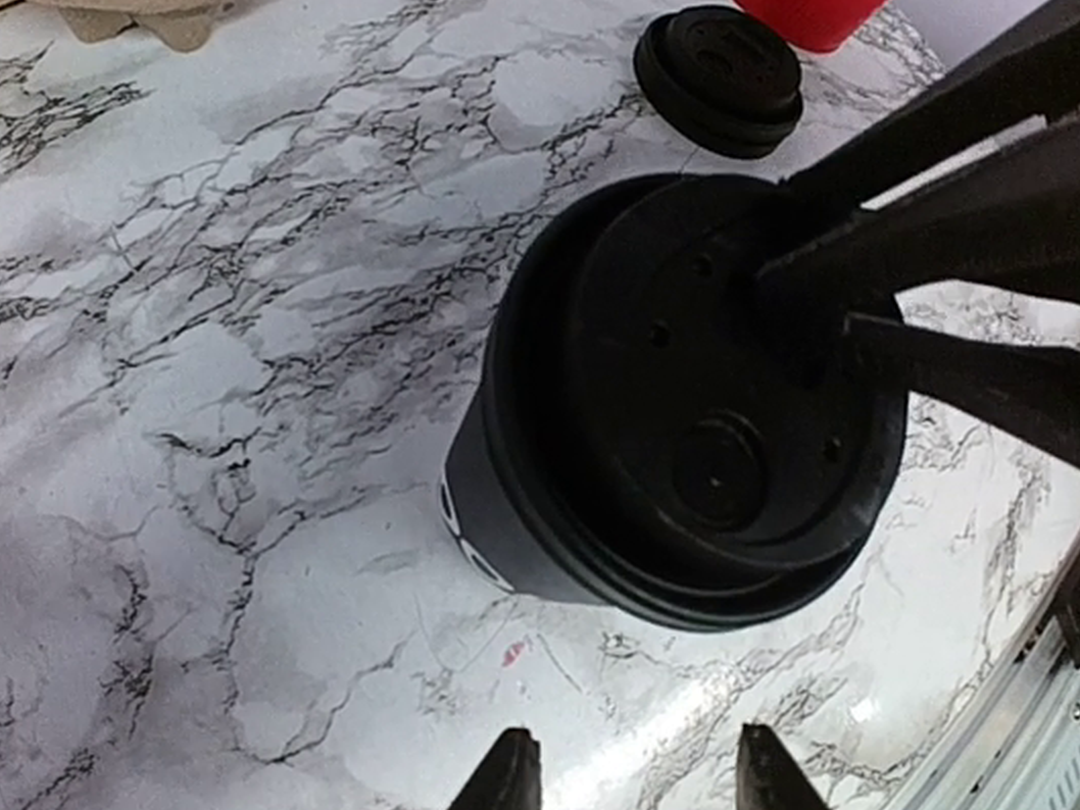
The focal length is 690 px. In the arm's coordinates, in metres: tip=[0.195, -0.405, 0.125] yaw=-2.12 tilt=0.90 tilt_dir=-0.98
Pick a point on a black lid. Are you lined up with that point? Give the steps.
Black lid: at (715, 72)
Going straight down, the gripper lands at: (459, 698)
Error right in the picture ≈ 0.089 m
Error up in the picture ≈ 0.260 m
Picture right, in the arm's axes = (cos(yaw), sin(yaw)) = (cos(-2.12), sin(-2.12)) = (-0.522, -0.853)
Picture up, in the arm's axes = (-sin(yaw), cos(yaw)) = (0.853, -0.522)
Move = error right · picture right + error up · picture up = 0.089 · (-0.522, -0.853) + 0.260 · (0.853, -0.522) = (0.175, -0.212) m
Goal = tip + move = (0.195, -0.405) + (0.175, -0.212) = (0.370, -0.617) m
Length of the move = √(0.175² + (-0.212)²) = 0.275 m
Lined up (within 0.02 m)? 0.275 ≥ 0.02, so no
